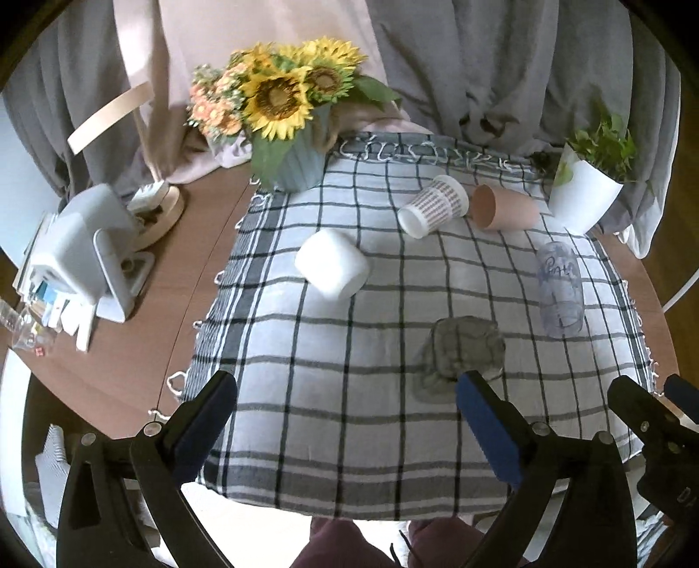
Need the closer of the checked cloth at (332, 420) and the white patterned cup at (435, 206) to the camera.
the checked cloth
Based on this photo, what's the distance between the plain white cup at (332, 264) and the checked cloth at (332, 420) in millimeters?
161 mm
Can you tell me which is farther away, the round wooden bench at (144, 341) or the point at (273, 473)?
the round wooden bench at (144, 341)
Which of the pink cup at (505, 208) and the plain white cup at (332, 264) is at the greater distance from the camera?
the pink cup
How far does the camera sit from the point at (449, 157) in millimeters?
481 mm
